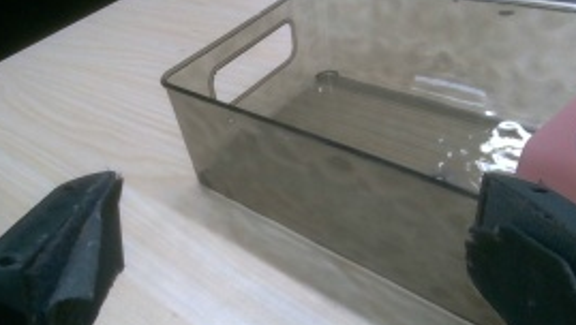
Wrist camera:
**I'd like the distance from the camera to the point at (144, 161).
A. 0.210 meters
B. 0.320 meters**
B

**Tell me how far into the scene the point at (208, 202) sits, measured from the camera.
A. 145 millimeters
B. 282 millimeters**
B

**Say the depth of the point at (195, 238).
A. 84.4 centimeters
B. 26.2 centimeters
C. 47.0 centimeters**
B

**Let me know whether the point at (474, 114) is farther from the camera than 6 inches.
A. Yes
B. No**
A

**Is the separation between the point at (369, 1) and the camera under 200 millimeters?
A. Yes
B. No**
B

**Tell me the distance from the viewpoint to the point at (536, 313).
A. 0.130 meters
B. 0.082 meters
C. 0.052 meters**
B

